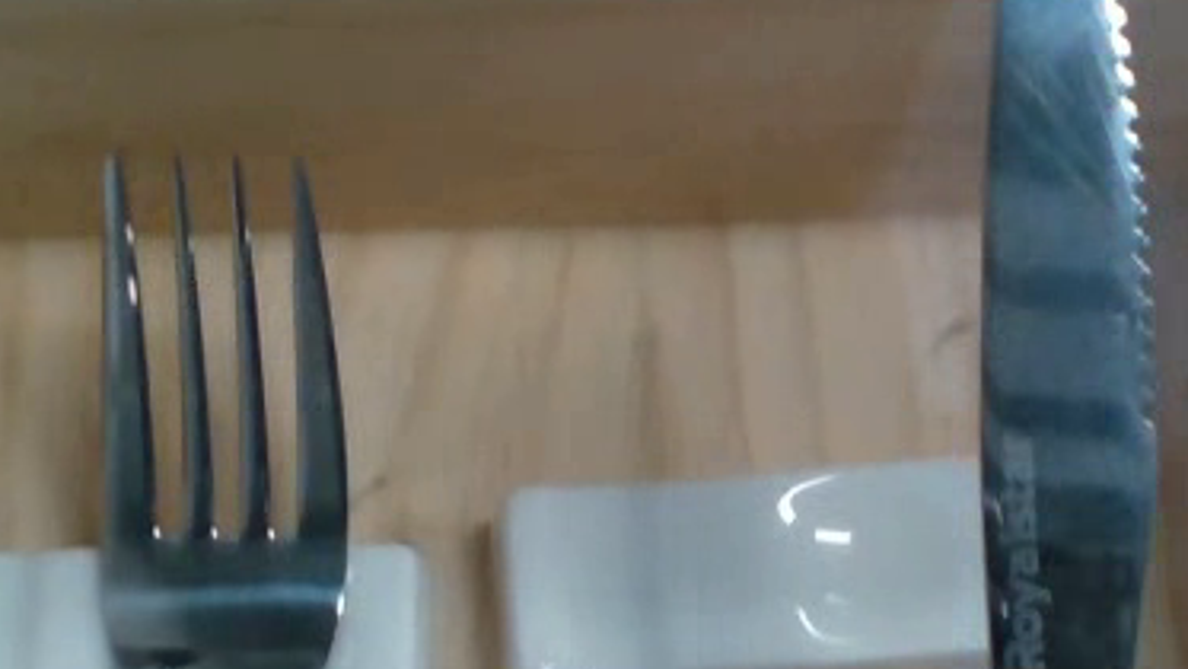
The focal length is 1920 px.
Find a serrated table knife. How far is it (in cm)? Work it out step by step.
Pixel: (1062, 361)
Edges: (982, 415), (1154, 415)
Span in pixels = 1154 - 982 = 172 px
True span ~ 1.5 cm
Distance = focal length * true span / span in pixels = 1920 * 1.5 / 172 = 16.7 cm
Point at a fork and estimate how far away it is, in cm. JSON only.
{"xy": [218, 616], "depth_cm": 26.9}
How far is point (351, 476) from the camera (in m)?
0.300
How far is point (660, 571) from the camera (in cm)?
28.4
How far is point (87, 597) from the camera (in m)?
0.275
